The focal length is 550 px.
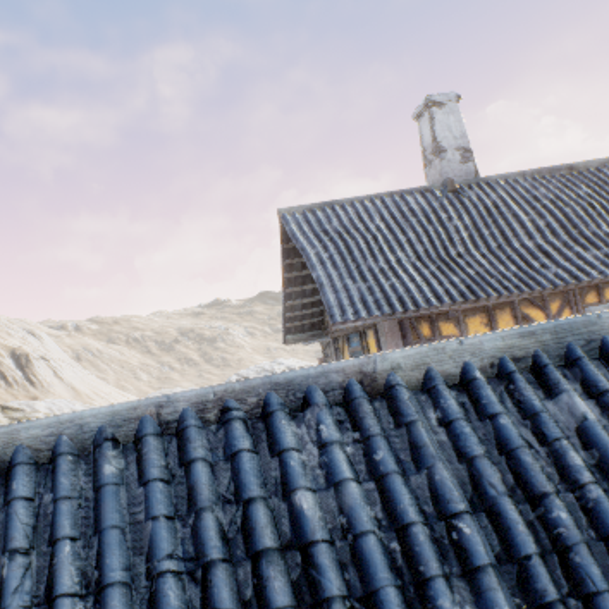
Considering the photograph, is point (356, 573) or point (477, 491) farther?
point (477, 491)

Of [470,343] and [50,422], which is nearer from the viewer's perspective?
[50,422]

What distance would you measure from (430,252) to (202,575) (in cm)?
1104

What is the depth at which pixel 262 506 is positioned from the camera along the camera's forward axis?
215cm

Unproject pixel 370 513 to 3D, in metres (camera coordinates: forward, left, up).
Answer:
(2.20, -0.25, -0.84)

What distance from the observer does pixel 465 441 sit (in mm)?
2436

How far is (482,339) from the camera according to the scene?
110 inches

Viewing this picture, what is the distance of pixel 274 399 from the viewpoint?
2495 mm

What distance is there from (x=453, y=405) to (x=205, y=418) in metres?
1.12

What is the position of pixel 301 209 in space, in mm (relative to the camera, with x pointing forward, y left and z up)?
(13283, 137, 2220)

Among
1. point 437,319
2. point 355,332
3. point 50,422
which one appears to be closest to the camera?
point 50,422

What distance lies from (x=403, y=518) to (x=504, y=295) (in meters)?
9.76

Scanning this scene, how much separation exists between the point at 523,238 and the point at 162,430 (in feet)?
39.4

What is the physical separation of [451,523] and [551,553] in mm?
371

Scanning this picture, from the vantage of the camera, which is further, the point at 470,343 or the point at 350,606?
the point at 470,343

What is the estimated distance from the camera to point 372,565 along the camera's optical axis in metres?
2.03

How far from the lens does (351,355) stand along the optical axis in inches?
532

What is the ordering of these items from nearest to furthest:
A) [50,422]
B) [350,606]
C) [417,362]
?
[350,606] < [50,422] < [417,362]

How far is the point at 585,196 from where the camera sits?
14.1m

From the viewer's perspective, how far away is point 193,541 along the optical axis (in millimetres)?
2068

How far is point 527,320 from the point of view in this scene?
468 inches

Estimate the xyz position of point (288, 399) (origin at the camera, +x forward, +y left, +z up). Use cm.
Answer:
(253, 9, -45)

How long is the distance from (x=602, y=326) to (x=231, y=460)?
1.96m
